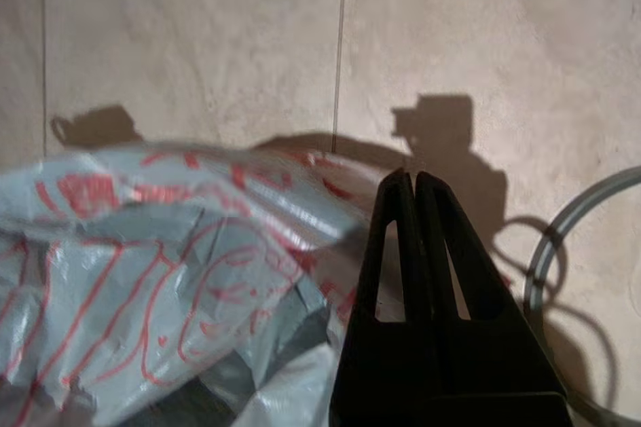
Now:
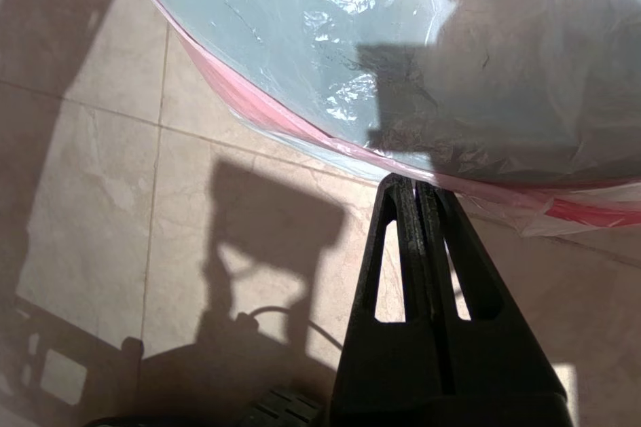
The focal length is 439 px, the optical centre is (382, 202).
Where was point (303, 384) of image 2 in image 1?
out of view
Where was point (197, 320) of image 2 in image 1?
out of view
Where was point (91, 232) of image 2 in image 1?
out of view
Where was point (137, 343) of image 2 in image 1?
out of view
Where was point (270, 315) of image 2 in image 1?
out of view
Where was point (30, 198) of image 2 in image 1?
out of view
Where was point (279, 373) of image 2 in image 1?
out of view
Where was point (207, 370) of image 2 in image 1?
out of view
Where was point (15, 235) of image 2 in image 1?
out of view
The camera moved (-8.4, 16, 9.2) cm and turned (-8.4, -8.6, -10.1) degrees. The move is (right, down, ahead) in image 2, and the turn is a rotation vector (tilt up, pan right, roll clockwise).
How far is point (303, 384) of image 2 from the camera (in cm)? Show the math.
In image 1: out of view, so can't triangulate
Depth ~ 46.0 cm
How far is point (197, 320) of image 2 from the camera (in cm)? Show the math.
In image 1: out of view, so can't triangulate
Depth ~ 48.7 cm
